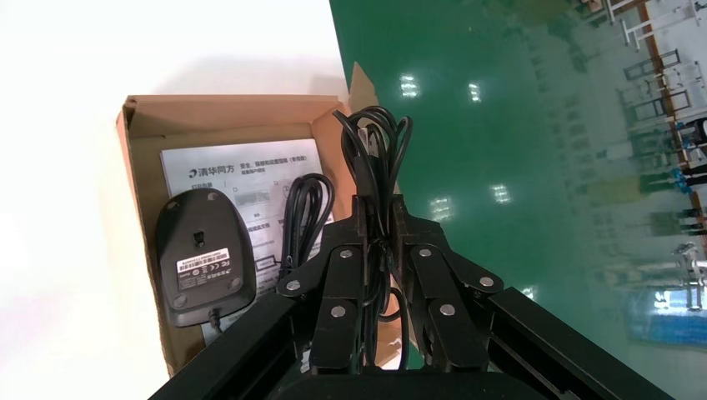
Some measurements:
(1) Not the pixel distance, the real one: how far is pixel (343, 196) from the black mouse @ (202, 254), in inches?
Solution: 6.6 in
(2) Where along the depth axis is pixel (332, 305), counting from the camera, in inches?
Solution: 3.5 in
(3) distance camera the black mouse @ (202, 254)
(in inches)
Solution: 9.9 in
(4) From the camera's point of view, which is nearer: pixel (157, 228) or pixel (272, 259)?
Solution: Pixel (157, 228)
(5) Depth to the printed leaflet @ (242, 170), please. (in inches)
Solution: 13.1 in
